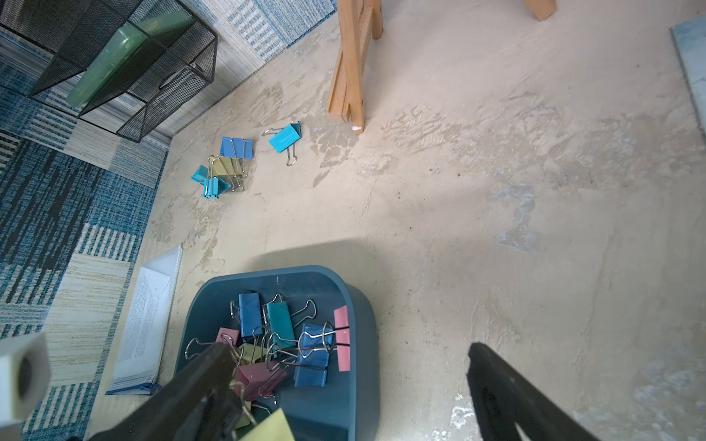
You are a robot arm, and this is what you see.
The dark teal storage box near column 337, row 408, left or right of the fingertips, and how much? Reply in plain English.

For the dark teal storage box: 1.2 cm to the left.

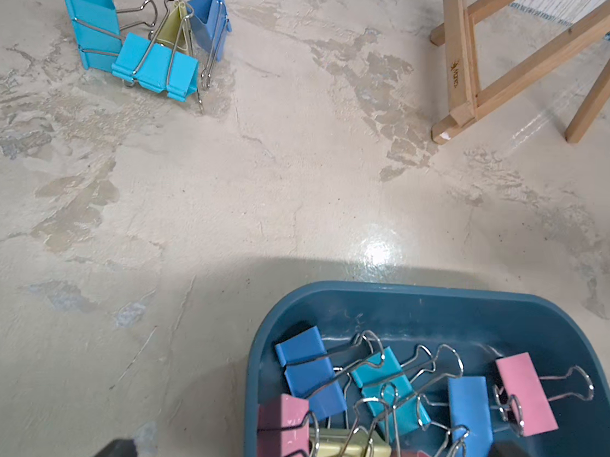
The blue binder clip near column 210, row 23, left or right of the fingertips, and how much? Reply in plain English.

For the blue binder clip near column 210, row 23: 8.1 cm to the left.

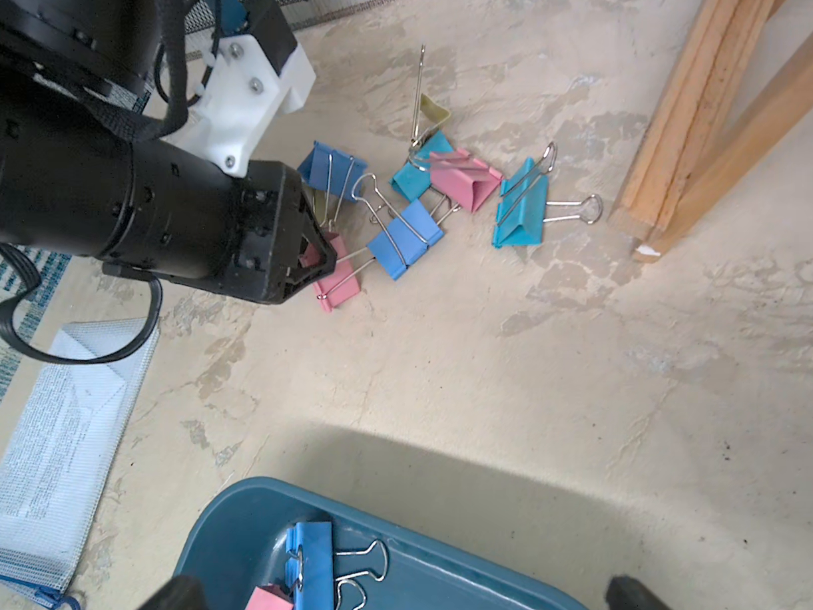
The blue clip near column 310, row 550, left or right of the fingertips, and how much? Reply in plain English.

For the blue clip near column 310, row 550: 5.8 cm to the left.

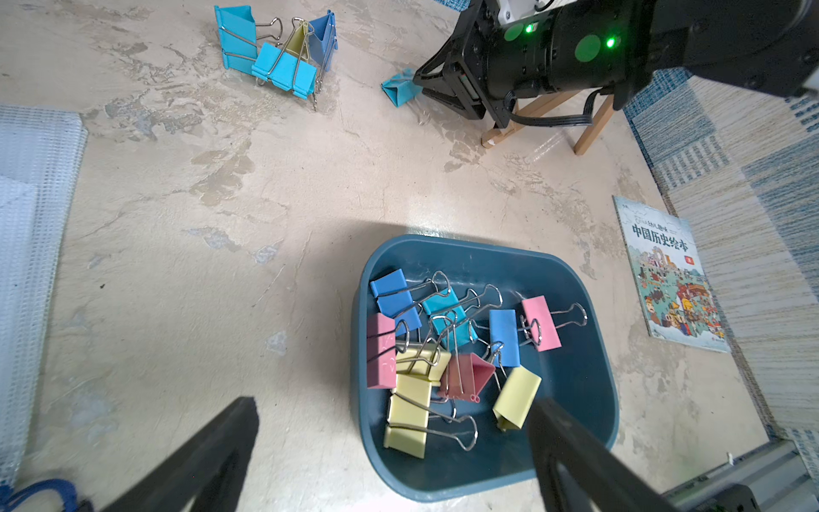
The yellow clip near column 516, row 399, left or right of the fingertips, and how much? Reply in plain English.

For the yellow clip near column 516, row 399: 10.7 cm to the right.

